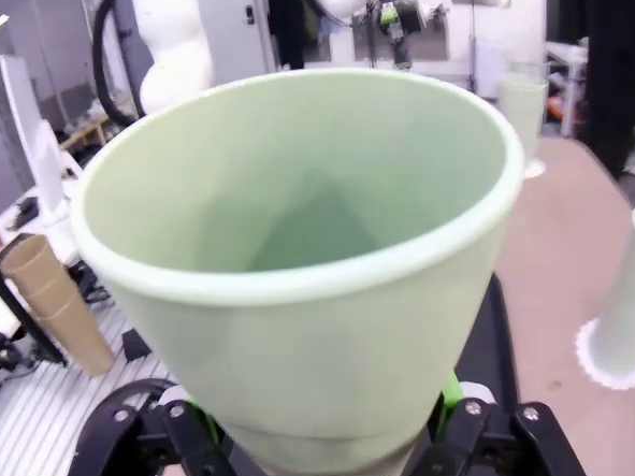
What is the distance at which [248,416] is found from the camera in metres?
0.068

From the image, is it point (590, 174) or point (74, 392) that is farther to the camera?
point (590, 174)

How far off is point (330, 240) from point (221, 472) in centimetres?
8.0

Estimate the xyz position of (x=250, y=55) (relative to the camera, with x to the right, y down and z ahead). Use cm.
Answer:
(-68.6, -187.7, 368.9)

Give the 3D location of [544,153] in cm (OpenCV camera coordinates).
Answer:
(44.5, -16.9, 66.9)

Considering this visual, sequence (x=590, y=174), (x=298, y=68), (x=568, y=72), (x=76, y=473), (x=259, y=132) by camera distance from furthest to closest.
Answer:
(x=298, y=68) > (x=568, y=72) > (x=590, y=174) > (x=259, y=132) > (x=76, y=473)

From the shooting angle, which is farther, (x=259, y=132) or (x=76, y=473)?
(x=259, y=132)

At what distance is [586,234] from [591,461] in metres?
0.336

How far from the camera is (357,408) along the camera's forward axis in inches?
2.52

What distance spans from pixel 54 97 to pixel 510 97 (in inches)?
136.08

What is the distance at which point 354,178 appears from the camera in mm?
117

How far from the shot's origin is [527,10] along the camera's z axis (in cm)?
292.6

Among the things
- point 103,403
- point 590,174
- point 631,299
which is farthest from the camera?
point 590,174

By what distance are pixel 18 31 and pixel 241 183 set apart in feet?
11.555

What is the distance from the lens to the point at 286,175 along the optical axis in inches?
4.67

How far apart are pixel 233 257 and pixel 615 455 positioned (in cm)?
36.1

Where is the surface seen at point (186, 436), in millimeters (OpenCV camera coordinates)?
(-33, 49, 84)

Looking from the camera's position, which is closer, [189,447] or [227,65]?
[189,447]

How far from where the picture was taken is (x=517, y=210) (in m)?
0.533

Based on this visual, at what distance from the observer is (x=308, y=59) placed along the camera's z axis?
143.01 inches

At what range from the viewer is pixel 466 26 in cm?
318.1

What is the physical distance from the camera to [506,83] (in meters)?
0.552

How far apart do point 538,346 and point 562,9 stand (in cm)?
400.2
